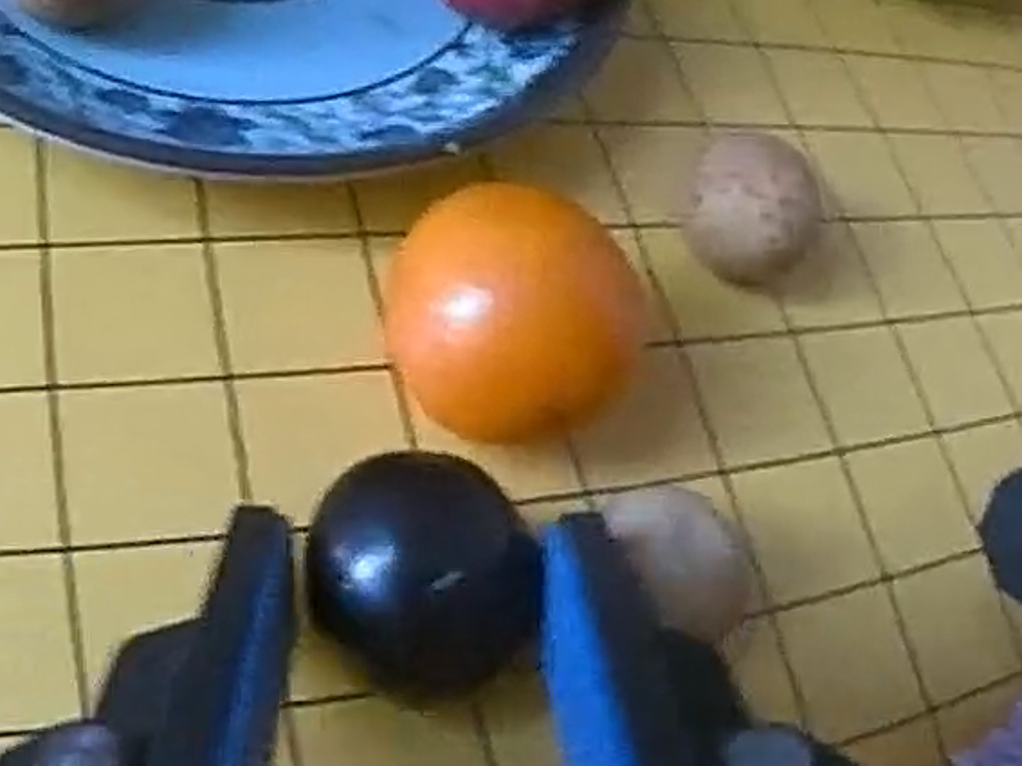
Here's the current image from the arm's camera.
[request] For a robot that picked up the dark round fruit at <422, 602>, which way would it carry it to reach the small brown fruit at <689, 563>, left or right in the frame?
[reply] right
[request] If someone slid the dark round fruit at <422, 602> over to the blue-patterned plate at <274, 67>, would it travel up or down in the frame?
[reply] up
[request] Considering only the image's vertical axis, to reach the blue-patterned plate at <274, 67>, which way does the small brown fruit at <689, 563> need to move?
[reply] up
[request] If the dark round fruit at <422, 602> were pushed to the blue-patterned plate at <274, 67>, would it move closer to the viewer or farther from the viewer?
[reply] farther
[request] With the wrist camera held in place, toward which side should the blue-patterned plate at <274, 67> be moved to centre it horizontally in the image?
[reply] right
[request] Is the dark round fruit at <422, 602> narrow enough to fit in the gripper, which opens to 40 millimetres? True or false?
[reply] true
